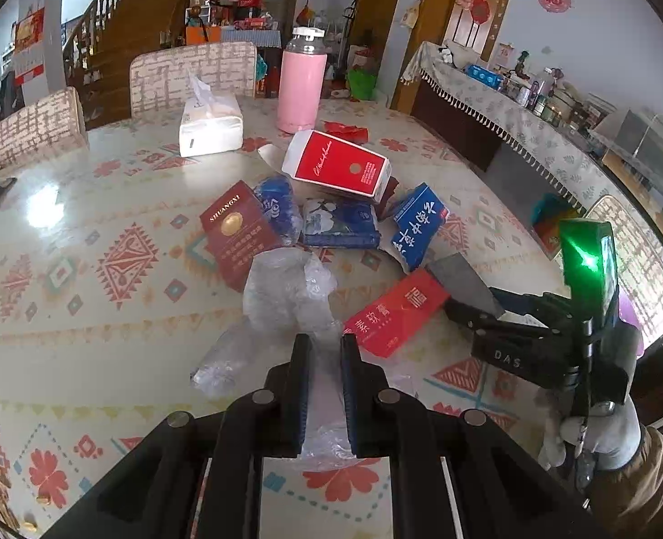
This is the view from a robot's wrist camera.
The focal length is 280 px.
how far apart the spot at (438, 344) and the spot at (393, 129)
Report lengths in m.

0.467

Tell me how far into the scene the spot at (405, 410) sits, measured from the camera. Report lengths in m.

0.068

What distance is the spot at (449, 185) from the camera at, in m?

0.414

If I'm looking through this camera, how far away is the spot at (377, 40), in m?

2.532

